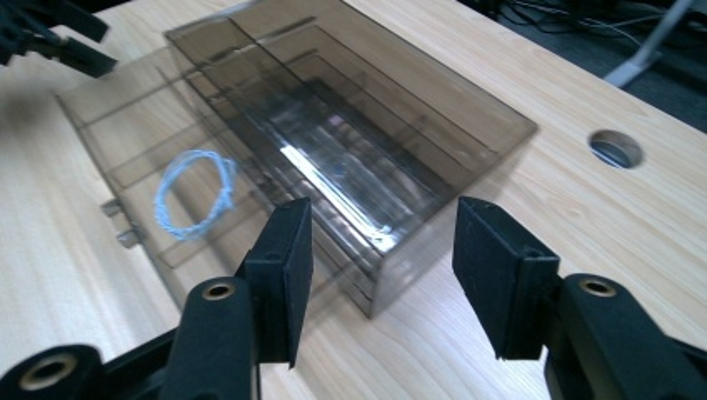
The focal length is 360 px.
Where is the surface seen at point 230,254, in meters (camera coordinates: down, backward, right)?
(0.042, -0.281, -0.094)

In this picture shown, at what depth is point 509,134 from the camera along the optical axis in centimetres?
21.9

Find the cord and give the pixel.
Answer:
[195, 194]

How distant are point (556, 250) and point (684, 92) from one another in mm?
1553

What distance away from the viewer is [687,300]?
10.40 inches

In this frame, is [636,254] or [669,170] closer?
[636,254]

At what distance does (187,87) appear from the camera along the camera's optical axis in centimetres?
28.5

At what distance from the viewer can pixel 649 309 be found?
0.854ft

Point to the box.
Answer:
(350,142)

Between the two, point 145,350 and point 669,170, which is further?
point 669,170

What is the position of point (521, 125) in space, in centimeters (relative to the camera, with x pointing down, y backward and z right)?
(-4.4, -21.7, 10.1)

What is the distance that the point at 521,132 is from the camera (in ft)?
0.706

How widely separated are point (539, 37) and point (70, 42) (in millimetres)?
1663

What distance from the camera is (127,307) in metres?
0.258

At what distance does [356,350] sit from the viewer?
0.797 ft

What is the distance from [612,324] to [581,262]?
10.38 inches

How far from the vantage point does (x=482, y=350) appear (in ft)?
0.800

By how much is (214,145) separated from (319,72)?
126mm

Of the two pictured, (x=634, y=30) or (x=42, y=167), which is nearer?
(x=42, y=167)
